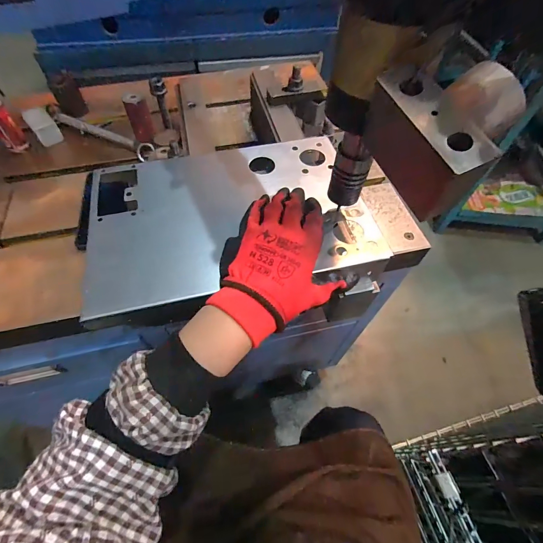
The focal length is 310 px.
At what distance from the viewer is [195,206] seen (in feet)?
1.129

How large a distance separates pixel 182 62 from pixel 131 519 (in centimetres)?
124.5

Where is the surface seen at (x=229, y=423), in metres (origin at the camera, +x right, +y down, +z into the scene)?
(-0.145, 0.515, 1.068)

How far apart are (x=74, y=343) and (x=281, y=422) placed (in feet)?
2.574

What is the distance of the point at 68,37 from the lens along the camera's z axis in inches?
35.62

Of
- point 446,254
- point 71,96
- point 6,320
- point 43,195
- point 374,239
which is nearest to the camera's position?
point 374,239

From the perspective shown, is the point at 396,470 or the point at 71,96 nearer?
the point at 396,470

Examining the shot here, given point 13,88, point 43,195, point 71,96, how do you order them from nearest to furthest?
point 43,195
point 71,96
point 13,88

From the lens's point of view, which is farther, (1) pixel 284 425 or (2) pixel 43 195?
(1) pixel 284 425

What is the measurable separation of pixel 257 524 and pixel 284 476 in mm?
88

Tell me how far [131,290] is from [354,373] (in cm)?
97.9

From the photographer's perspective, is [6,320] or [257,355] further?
[257,355]

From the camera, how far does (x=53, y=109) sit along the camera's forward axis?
612 mm

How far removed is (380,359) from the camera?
115.7 centimetres

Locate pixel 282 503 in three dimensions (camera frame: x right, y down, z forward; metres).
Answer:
(0.014, 0.348, 0.481)

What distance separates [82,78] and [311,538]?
1.362 m

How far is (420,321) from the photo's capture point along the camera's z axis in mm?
1217

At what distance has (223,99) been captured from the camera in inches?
26.24

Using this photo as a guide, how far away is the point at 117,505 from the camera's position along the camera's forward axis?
0.713 feet

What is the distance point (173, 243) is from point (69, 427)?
7.22 inches

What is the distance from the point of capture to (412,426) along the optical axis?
42.20 inches

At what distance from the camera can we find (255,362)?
0.832 metres

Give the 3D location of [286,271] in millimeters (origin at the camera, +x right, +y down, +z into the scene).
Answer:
(12, -1, 259)
